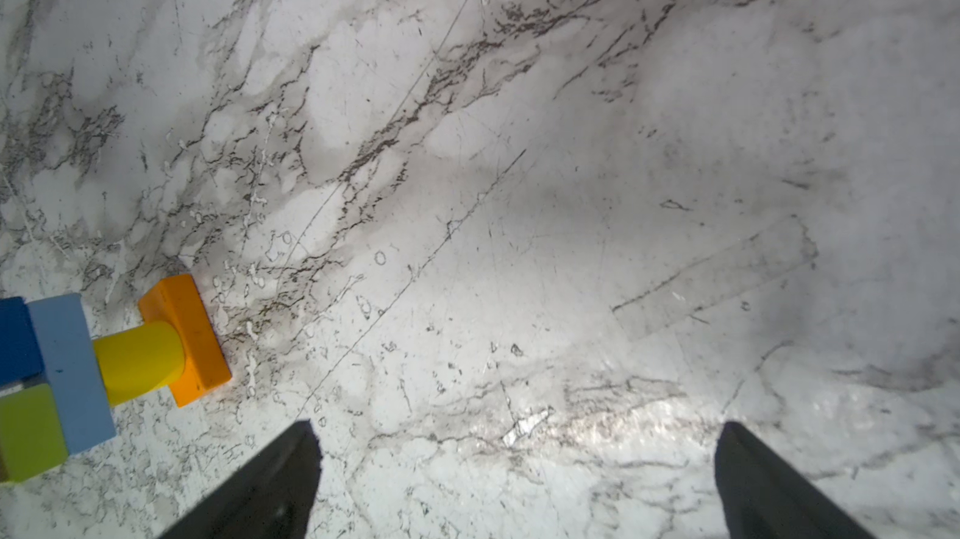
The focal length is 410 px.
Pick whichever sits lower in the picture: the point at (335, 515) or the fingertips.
the point at (335, 515)
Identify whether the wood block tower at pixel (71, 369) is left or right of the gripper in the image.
left
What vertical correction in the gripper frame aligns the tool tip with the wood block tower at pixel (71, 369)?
down by 1.6 in
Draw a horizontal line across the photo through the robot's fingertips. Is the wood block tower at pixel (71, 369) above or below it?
above
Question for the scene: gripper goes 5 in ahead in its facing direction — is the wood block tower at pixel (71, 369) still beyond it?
no
